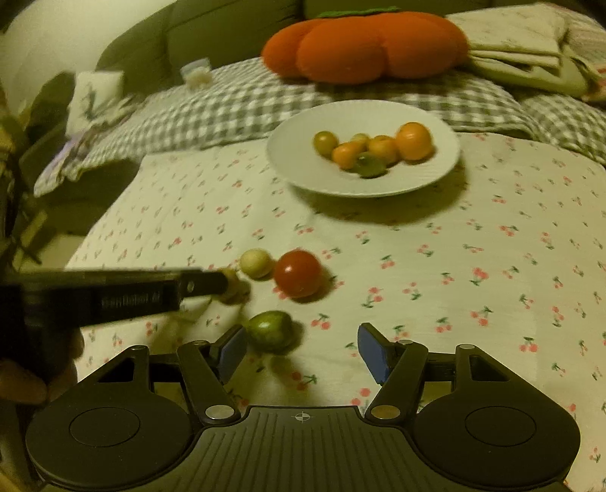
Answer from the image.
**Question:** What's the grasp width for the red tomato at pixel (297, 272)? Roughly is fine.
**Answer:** 0.03 meters.

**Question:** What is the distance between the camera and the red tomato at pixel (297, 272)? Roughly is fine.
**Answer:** 0.20 meters.

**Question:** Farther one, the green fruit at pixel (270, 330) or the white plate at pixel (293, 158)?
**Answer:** The white plate.

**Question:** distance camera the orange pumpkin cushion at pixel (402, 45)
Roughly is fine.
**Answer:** 0.27 meters.

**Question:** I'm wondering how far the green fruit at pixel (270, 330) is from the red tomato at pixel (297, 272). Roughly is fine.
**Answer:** 0.05 meters.

